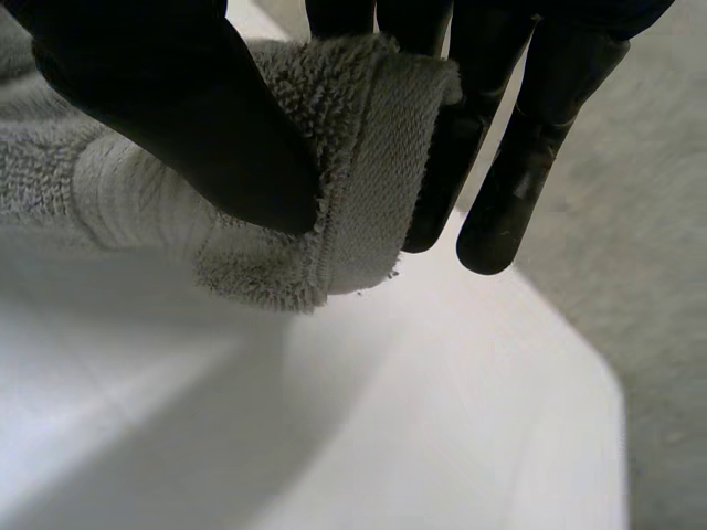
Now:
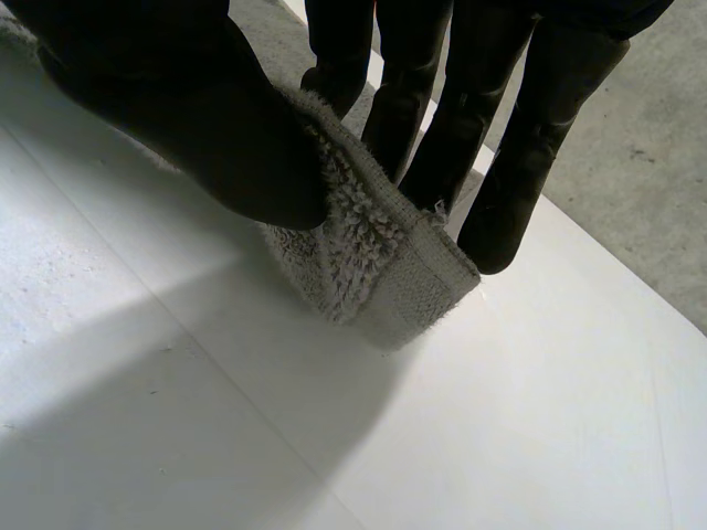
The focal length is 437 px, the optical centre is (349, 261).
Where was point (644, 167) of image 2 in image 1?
[571, 218]
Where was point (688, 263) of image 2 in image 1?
[602, 306]
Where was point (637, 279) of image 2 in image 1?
[559, 317]
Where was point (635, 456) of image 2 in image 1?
[487, 488]
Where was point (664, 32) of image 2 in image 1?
[590, 106]
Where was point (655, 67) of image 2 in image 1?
[582, 135]
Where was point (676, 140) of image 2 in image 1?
[597, 200]
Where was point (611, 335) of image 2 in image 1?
[505, 378]
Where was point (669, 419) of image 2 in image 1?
[536, 453]
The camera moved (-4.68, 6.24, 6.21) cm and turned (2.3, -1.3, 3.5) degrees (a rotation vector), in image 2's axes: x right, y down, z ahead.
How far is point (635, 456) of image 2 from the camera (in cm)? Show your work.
Match in image 1: (487, 488)
Lens distortion: small
Corrected for the turn = (487, 488) rotated by (-2.3, 1.3, -3.5) degrees = (516, 503)
Disparity in x = 516 - 635 = -119 px
Pixels from centre = 516 - 349 = 167 px
Depth = (focal length * move right - pixels from centre * move ahead) / disparity = (437 * (-4.68) - 167 * 6.21) / (-119) = (-2045.16 - 1037.07) / (-119) = -3082.23 / (-119) = 25.9 cm
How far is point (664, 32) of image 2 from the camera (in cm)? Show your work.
Match in image 1: (590, 106)
Lens distortion: small
Corrected for the turn = (590, 106) rotated by (-2.3, 1.3, -3.5) degrees = (590, 109)
Disparity in y = 109 - 32 = 77 px
Pixels from centre = 109 - 261 = -152 px
Depth = (focal length * move down - pixels from centre * move ahead) / disparity = (437 * 6.24 - (-152) * 6.21) / 77 = (2726.88 - (-943.92)) / 77 = 3670.8 / 77 = 47.7 cm
